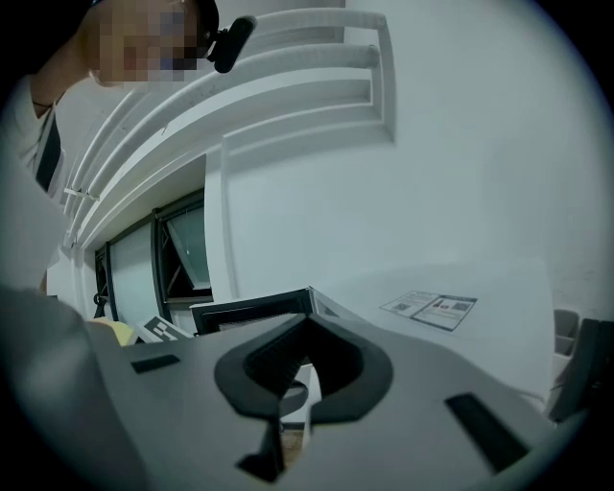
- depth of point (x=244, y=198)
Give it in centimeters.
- The camera is 66.7 centimeters from point (x=244, y=198).
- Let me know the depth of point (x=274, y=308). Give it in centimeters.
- Point (x=274, y=308) sits about 36.3 centimeters away.
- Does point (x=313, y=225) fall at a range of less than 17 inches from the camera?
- Nope
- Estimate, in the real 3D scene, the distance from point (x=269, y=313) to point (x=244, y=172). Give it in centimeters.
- Just about 69.5 centimeters.
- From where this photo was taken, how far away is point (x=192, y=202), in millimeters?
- 1015 millimeters, roughly.
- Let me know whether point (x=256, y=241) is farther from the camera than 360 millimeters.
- Yep
